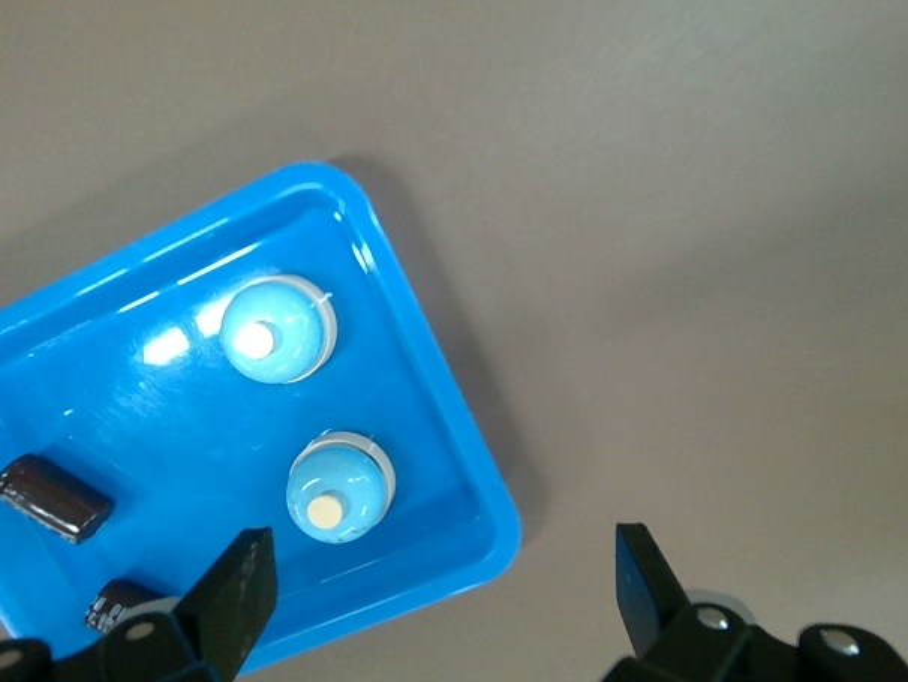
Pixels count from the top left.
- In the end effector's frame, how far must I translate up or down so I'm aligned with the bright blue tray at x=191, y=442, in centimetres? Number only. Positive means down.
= 4.0
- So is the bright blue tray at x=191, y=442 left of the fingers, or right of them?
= left
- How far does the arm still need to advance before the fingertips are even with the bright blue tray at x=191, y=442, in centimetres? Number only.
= 20.5
